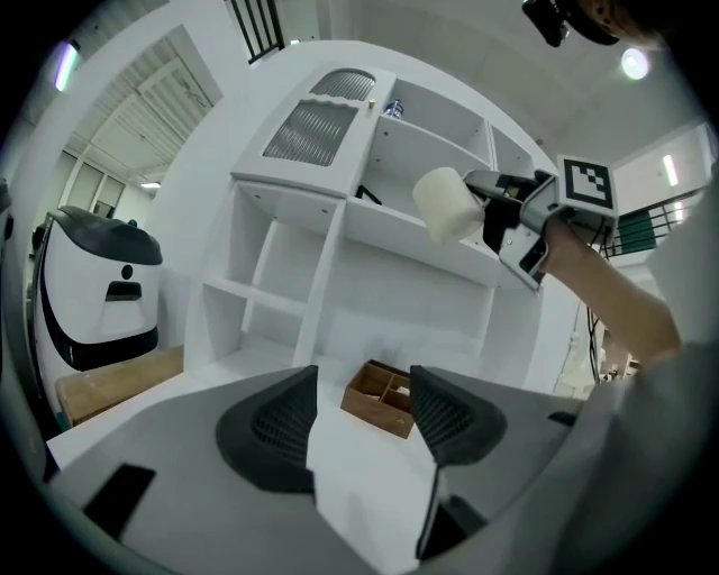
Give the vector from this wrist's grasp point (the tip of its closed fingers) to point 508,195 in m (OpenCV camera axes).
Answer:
(0.162, -0.158, 0.035)

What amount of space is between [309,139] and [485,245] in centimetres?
53.6

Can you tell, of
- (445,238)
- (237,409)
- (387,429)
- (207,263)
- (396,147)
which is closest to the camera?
(237,409)

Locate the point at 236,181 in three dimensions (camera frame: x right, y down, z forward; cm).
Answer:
(-29.6, -25.1, 31.3)

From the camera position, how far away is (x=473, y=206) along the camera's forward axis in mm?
190

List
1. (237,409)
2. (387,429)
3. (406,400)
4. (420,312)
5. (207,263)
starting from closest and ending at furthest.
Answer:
(237,409)
(207,263)
(387,429)
(406,400)
(420,312)

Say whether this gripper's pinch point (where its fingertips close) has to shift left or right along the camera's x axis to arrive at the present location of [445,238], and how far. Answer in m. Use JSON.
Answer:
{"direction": "right", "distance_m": 0.116}

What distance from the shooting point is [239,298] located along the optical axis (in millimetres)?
461

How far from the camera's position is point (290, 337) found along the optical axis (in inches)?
23.05

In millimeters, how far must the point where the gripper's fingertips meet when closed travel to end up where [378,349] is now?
534

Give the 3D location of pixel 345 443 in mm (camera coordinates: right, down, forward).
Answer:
(-32, 329, 279)

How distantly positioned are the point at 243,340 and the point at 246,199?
46.3 cm

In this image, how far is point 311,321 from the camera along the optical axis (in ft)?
1.17

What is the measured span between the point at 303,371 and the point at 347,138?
1.559 feet

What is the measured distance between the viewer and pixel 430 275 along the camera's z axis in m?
0.64

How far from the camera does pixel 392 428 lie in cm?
33.9

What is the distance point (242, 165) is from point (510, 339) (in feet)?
3.26

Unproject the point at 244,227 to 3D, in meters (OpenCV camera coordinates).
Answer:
(-0.316, -0.161, 0.396)

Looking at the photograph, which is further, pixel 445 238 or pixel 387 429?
pixel 387 429

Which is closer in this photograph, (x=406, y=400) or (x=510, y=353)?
(x=406, y=400)

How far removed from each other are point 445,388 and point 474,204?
0.23m

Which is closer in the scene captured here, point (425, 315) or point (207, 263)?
point (207, 263)

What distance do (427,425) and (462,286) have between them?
0.70 metres

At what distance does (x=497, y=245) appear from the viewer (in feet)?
0.62

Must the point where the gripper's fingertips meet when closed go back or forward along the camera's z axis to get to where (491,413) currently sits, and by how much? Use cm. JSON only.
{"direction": "back", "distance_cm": 7.2}

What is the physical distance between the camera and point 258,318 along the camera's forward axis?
581 millimetres

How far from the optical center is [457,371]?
0.62 metres
